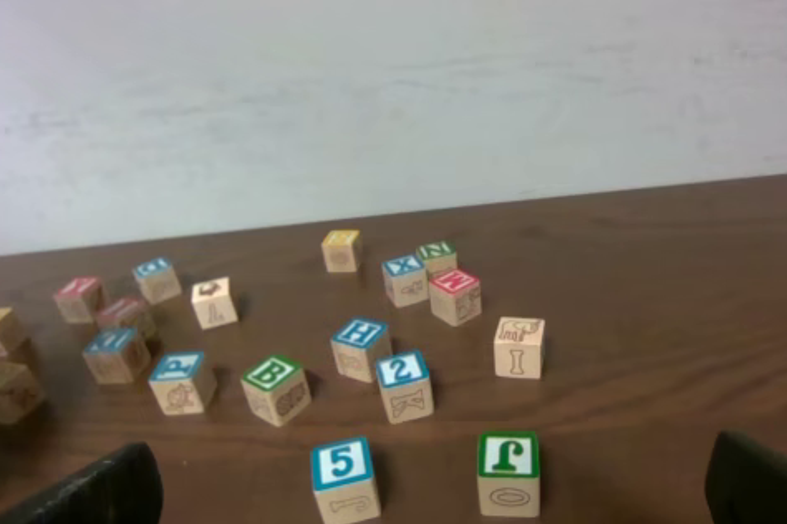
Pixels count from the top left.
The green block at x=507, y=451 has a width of three centimetres.
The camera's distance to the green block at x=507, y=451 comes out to twenty-seven centimetres.
